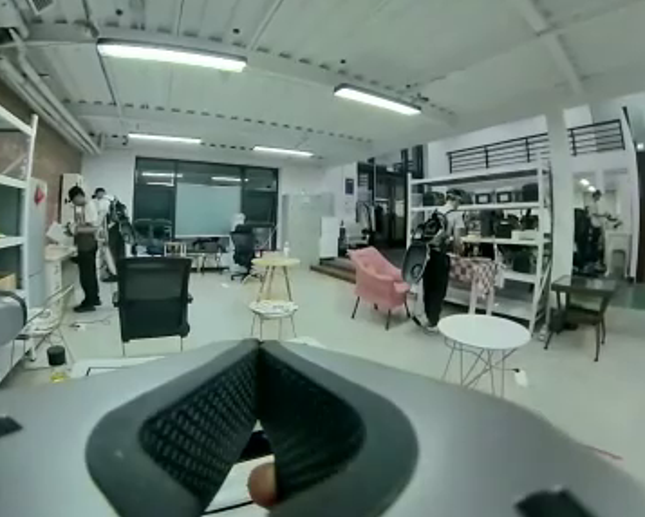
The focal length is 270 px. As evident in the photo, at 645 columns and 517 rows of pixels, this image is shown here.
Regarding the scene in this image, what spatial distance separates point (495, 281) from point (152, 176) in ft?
18.747

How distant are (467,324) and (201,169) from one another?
16.216 feet

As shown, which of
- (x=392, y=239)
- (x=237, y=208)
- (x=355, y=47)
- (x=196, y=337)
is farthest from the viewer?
(x=392, y=239)

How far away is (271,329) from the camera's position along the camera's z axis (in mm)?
3036

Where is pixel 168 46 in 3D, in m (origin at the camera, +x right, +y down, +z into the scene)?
(-1.100, -1.595, 1.455)

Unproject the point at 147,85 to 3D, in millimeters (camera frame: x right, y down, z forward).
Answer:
(-2172, -2182, 2567)

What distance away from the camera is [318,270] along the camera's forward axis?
6.448 metres

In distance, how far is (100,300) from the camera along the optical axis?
2977mm

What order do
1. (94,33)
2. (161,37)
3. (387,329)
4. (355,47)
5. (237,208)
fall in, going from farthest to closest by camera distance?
1. (237,208)
2. (387,329)
3. (355,47)
4. (161,37)
5. (94,33)

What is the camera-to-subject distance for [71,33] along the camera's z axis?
117.0cm

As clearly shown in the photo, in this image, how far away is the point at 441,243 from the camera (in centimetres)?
292.7

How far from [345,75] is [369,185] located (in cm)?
302.6

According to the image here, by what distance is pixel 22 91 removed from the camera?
4.622 ft

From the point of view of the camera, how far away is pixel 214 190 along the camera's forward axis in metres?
4.928

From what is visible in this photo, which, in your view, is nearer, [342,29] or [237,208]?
[342,29]

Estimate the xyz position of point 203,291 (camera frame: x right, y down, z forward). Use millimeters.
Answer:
(-1968, 612, 4336)

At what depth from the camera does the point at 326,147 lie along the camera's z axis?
483.6 centimetres

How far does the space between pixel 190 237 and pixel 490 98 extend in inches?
215.06

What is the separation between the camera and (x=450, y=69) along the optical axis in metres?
2.571

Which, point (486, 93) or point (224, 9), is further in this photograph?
point (486, 93)

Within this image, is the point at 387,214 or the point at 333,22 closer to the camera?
the point at 333,22

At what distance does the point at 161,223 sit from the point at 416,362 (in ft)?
15.302

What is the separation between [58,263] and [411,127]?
18.417ft
